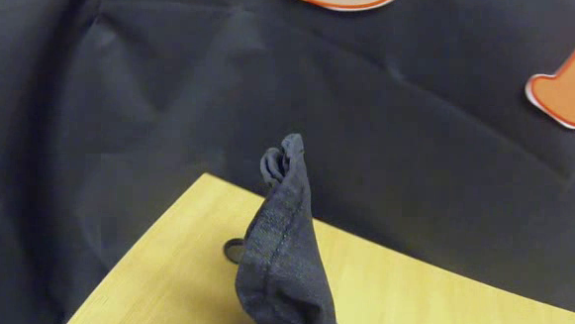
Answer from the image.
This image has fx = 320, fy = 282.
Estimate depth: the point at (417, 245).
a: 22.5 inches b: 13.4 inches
a
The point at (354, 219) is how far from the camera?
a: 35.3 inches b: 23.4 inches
b
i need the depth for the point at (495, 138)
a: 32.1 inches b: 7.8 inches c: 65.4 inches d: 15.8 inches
d
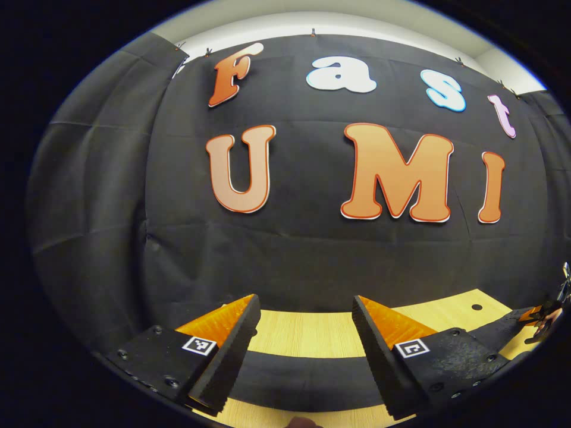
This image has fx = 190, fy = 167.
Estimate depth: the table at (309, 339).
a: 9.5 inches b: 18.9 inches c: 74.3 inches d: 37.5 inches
b
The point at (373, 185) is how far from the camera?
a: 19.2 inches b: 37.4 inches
a
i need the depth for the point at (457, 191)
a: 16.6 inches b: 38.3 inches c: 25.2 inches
a
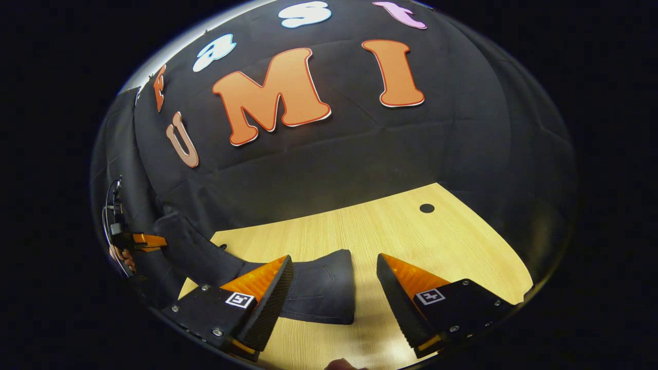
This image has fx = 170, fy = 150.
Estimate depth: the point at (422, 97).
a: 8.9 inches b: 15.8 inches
b
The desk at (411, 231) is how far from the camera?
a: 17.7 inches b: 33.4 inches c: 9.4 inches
a
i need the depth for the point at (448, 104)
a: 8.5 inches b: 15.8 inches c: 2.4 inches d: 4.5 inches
b
